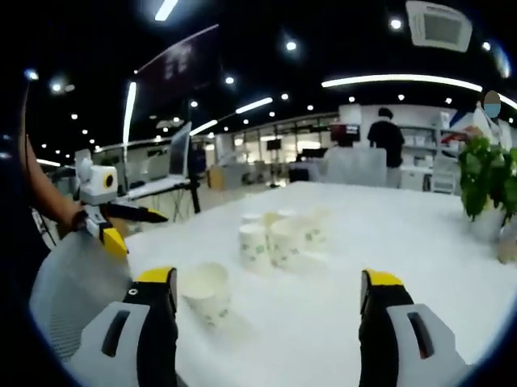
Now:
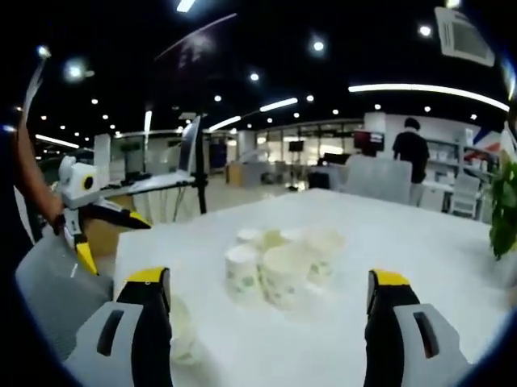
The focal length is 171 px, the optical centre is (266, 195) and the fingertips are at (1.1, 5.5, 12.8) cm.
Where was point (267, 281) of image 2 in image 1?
[274, 247]
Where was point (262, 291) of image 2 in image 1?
[271, 258]
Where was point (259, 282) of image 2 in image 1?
[268, 250]
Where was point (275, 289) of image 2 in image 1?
[281, 253]
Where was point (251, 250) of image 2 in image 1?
[258, 225]
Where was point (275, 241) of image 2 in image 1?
[275, 218]
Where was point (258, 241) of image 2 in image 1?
[262, 219]
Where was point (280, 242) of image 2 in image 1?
[280, 218]
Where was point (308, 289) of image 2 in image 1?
[307, 254]
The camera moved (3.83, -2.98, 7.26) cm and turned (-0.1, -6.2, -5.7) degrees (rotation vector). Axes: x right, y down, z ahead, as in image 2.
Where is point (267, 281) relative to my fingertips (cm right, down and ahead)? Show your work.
Match in image 1: (274, 247)
Lens distortion: too large to triangulate
Depth by eye ≈ 23.0 cm
Right of the camera ≈ 0.1 cm
Down from the camera ≈ 12.8 cm
Offset = (right, down, depth) − fingertips = (0.1, 12.8, 23.0) − (1.1, 5.5, 12.8) = (-1.0, 7.3, 10.2) cm
Between the fingers? no
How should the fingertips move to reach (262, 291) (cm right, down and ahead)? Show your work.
Match in image 1: (271, 258)
Lens distortion: too large to triangulate
Depth by eye ≈ 25.4 cm
Right of the camera ≈ -0.7 cm
Down from the camera ≈ 16.1 cm
Offset = (right, down, depth) − fingertips = (-0.7, 16.1, 25.4) − (1.1, 5.5, 12.8) = (-1.8, 10.6, 12.6) cm
Between the fingers? no
